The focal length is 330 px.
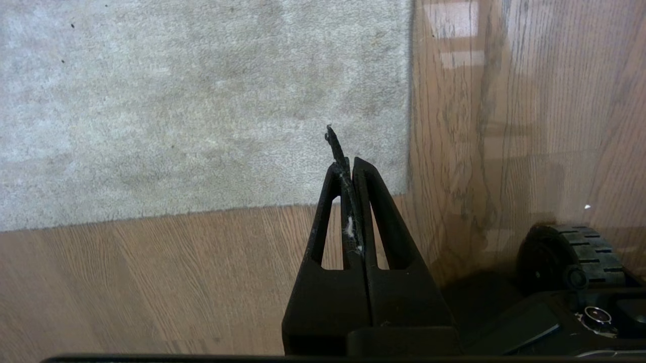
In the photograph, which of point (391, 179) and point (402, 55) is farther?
point (391, 179)

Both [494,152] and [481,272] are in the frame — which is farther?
[481,272]

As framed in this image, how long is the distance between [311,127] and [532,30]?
0.31 meters

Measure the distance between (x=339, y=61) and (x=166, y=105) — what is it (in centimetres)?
24.2

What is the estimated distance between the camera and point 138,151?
0.48 meters

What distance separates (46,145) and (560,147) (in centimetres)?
75.6

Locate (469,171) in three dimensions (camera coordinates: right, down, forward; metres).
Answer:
(0.221, -0.017, 0.490)

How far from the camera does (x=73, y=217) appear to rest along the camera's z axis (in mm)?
533

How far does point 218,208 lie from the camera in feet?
1.68

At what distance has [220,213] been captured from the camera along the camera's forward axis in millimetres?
524

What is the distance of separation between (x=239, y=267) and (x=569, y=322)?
0.46m

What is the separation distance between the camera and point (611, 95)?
44.1 centimetres

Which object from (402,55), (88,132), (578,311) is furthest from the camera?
(88,132)

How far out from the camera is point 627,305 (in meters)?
0.33

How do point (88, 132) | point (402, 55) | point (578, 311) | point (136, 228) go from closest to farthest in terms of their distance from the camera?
point (578, 311)
point (402, 55)
point (88, 132)
point (136, 228)

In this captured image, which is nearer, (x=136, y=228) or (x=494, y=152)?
(x=494, y=152)

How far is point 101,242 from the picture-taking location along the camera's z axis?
0.56m

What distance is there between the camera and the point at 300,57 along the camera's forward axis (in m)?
0.42

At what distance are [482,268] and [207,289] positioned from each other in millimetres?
487

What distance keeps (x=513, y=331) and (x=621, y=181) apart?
0.33 metres

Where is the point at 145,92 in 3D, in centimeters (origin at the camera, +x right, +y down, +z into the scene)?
(-23.8, -12.3, 44.2)

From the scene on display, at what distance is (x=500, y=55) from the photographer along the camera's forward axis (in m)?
0.42

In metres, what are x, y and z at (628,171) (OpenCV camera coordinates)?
(0.460, -0.016, 0.485)
